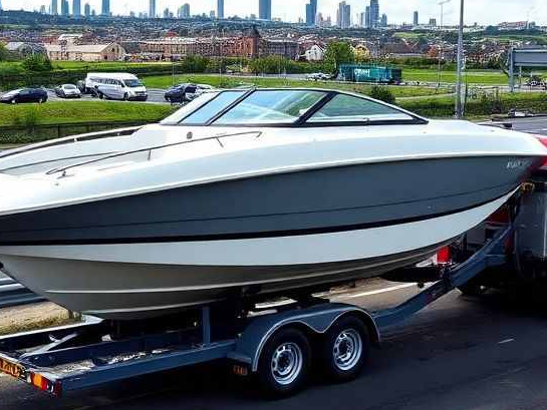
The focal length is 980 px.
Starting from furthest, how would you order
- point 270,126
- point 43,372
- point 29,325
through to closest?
point 29,325 → point 270,126 → point 43,372

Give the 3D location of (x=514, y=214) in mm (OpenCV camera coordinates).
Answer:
(2808, 105, 11539)

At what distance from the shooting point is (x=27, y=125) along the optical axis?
141 ft

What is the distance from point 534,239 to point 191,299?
464 cm

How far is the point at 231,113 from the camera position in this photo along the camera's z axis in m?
9.79

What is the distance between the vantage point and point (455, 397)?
29.9 feet

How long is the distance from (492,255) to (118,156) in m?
4.79

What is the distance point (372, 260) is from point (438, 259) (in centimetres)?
290

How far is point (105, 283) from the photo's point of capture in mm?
8259

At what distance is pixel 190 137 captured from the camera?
30.6 ft

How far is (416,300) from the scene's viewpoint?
10.4m

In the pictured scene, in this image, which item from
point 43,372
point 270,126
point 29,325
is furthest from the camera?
point 29,325

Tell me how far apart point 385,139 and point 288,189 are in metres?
1.34

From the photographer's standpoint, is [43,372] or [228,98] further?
[228,98]

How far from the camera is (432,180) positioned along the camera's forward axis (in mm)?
9985

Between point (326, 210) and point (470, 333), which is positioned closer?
point (326, 210)

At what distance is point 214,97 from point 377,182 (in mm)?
2091

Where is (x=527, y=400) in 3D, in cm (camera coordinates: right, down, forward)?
(232, 179, 907)

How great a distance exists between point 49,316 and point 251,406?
12.6 feet

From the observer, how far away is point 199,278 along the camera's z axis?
8585 mm

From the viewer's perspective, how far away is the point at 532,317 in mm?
12129

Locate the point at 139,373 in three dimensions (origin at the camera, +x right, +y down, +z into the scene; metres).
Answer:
(-1.13, 1.42, 8.19)

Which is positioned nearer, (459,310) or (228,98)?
(228,98)
